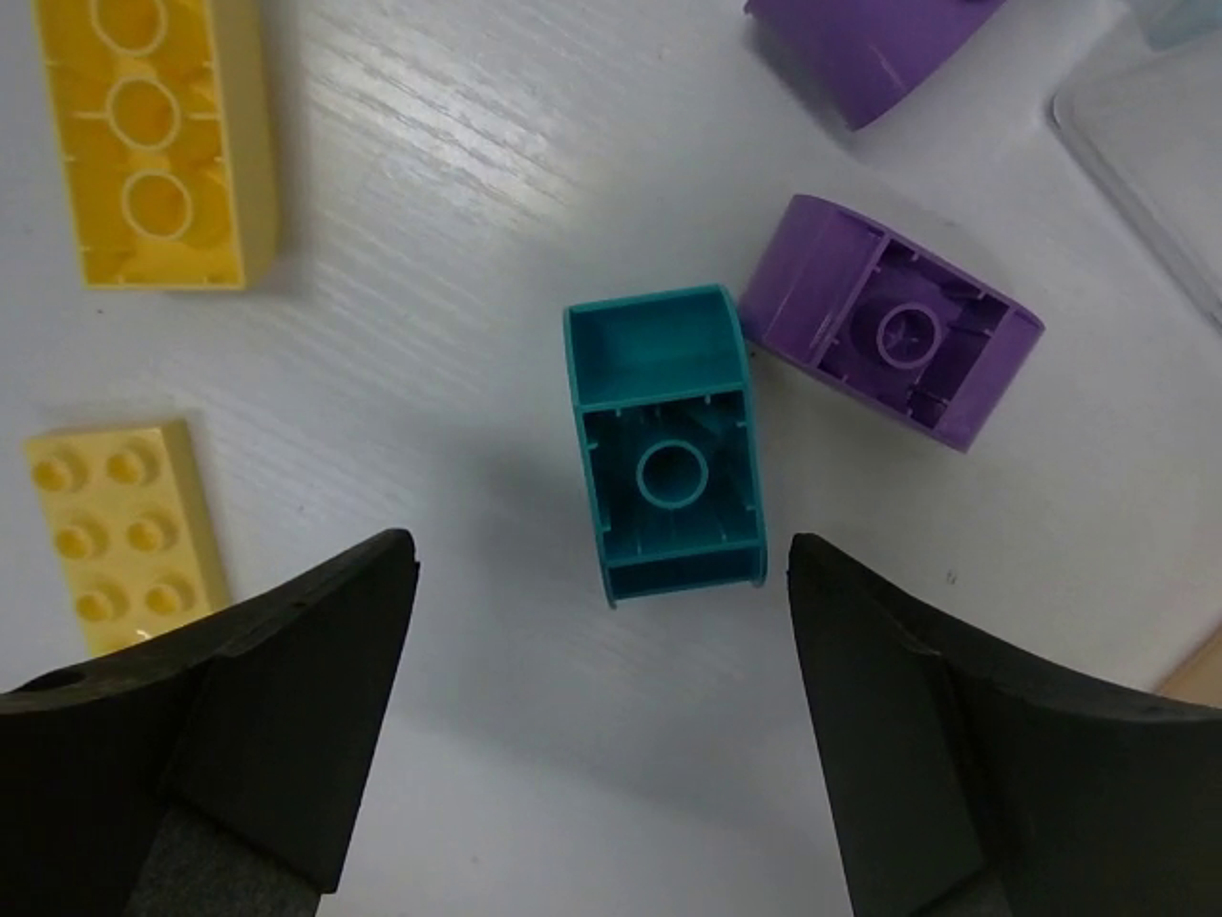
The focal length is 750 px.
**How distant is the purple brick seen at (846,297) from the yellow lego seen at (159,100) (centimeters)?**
roughly 13.3 centimeters

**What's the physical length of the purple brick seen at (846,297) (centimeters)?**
Around 5.8 centimeters long.

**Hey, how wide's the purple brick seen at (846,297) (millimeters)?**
I'd estimate 31 millimeters.

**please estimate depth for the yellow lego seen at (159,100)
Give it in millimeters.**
Roughly 135 millimeters.

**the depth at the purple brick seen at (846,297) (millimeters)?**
Approximately 148 millimeters.

